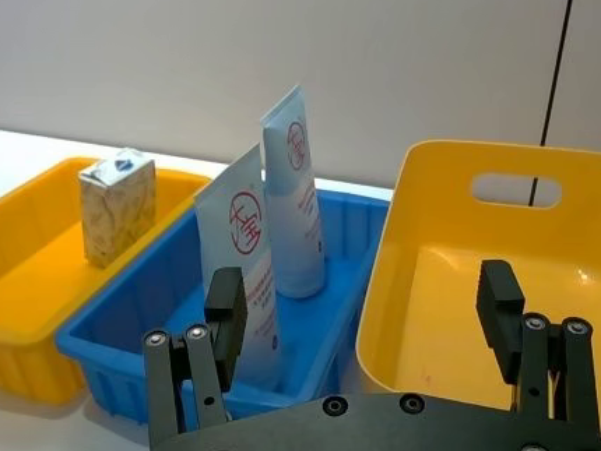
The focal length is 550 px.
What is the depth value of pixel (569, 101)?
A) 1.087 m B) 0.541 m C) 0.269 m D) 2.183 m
B)
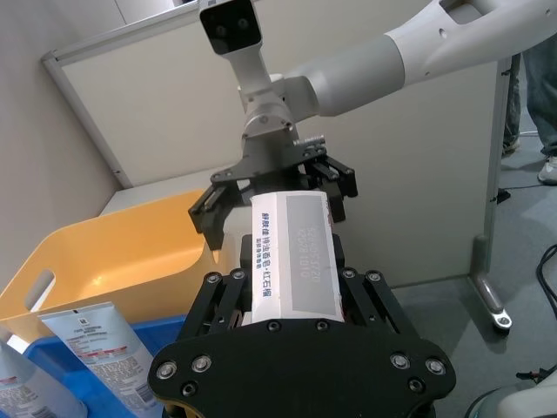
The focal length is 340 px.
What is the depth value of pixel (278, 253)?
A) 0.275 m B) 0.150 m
B)
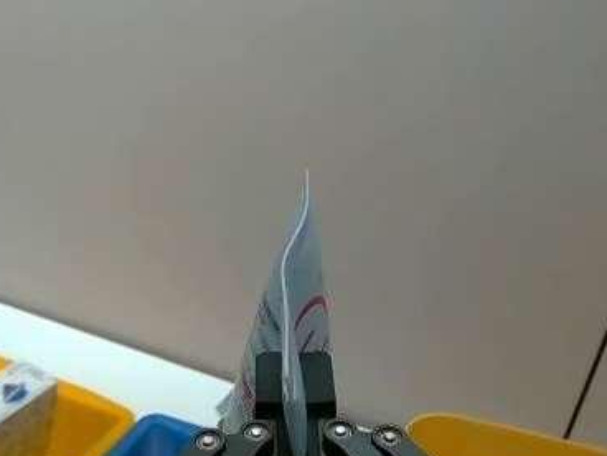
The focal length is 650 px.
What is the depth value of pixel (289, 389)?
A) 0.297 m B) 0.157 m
B)
